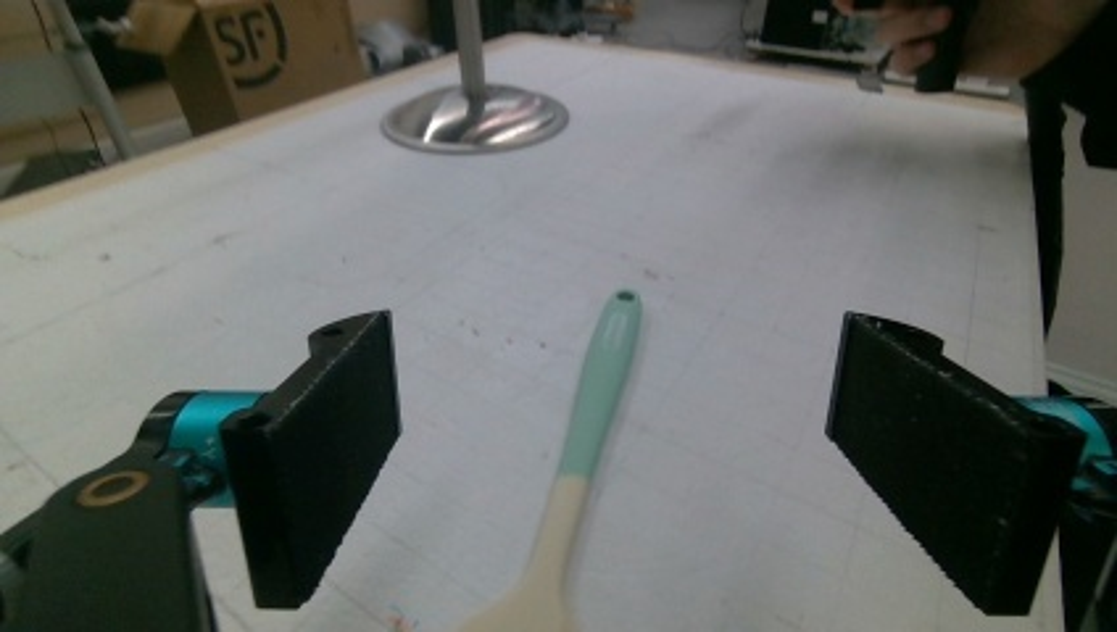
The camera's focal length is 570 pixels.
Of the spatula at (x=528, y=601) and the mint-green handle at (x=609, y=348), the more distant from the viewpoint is the mint-green handle.
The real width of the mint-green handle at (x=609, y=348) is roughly 1.6 centimetres.
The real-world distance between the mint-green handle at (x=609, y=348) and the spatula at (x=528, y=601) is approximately 10.3 centimetres.
